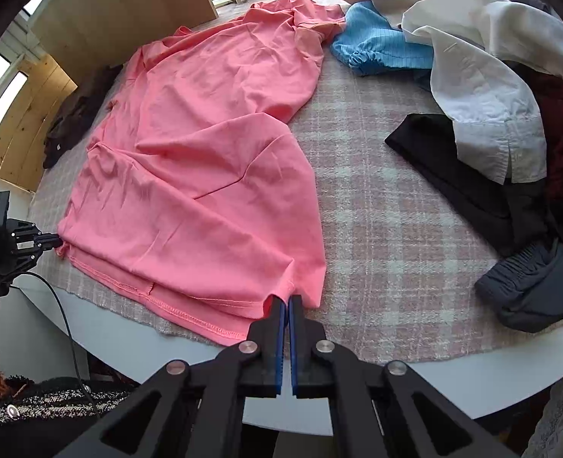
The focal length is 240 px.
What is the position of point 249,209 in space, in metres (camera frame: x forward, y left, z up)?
(0.192, 0.026, 0.016)

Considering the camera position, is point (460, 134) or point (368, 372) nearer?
point (368, 372)

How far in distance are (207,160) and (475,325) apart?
27.6cm

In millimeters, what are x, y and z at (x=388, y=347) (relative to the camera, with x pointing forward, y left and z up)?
(144, -78, -85)

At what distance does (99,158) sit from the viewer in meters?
0.267

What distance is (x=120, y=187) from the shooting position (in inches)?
9.57

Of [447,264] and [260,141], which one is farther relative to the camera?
[260,141]

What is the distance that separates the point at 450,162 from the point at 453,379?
18.2cm

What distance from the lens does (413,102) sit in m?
0.191

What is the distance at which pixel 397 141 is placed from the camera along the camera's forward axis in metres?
0.176

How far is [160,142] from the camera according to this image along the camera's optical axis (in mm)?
232

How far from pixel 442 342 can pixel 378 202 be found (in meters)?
0.122

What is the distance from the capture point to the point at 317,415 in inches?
5.53

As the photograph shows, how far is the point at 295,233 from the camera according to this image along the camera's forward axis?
0.173 metres

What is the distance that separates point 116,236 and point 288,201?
20.4 centimetres

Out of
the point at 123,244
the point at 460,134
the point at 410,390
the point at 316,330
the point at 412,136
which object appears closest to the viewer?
the point at 410,390

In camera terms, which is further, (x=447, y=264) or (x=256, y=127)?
(x=256, y=127)

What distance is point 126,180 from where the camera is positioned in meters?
0.239

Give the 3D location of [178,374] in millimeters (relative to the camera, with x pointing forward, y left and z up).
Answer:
(60, 33, -46)

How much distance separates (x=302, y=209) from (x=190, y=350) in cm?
15.4

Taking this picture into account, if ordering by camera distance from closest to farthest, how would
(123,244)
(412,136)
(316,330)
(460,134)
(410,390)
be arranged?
(410,390) → (316,330) → (460,134) → (412,136) → (123,244)

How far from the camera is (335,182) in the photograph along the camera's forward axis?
18.7 centimetres

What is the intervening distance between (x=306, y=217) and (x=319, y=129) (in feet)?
0.306
